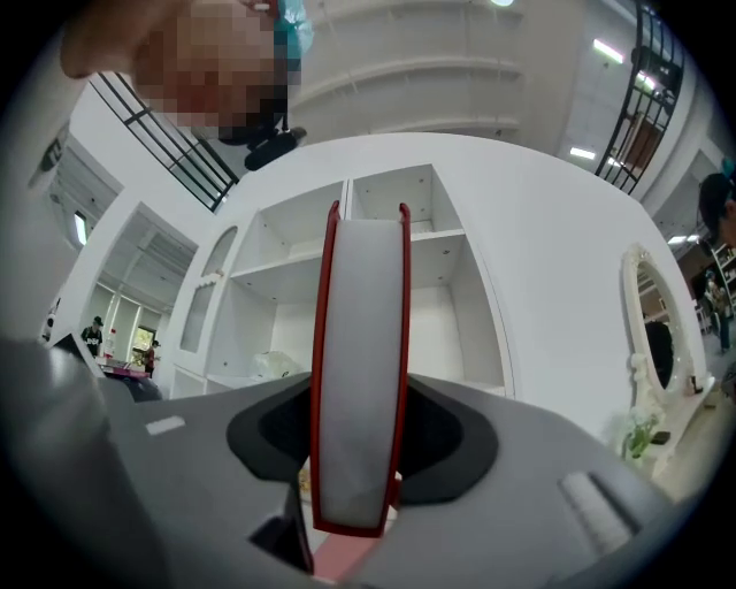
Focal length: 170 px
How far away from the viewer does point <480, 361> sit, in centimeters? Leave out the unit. 30.1
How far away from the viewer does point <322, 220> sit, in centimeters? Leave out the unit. 66.9
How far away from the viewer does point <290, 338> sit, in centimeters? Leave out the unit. 60.2
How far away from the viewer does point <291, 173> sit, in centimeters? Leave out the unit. 123.7
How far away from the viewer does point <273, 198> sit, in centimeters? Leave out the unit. 109.4
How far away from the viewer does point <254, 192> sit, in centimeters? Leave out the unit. 130.5
